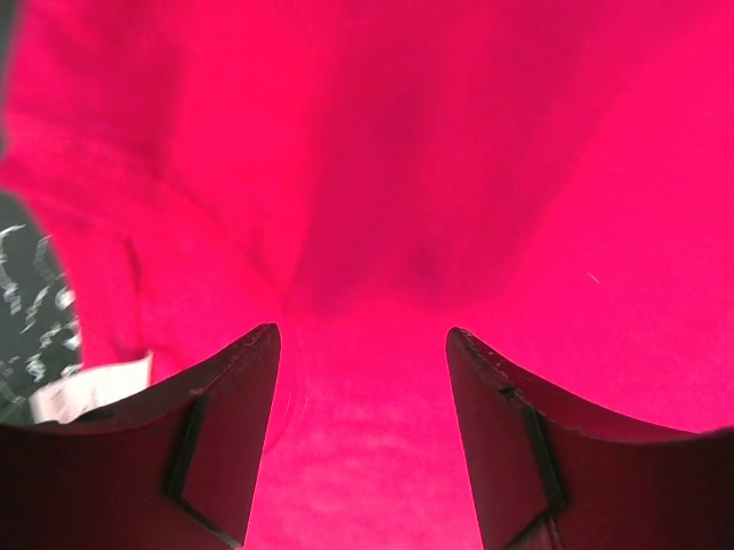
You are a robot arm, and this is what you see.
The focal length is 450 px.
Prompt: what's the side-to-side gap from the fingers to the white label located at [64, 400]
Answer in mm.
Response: 104 millimetres left.

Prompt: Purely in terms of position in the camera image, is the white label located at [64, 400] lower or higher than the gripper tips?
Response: Lower.

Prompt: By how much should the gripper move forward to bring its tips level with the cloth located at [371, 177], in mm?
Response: 33 millimetres.

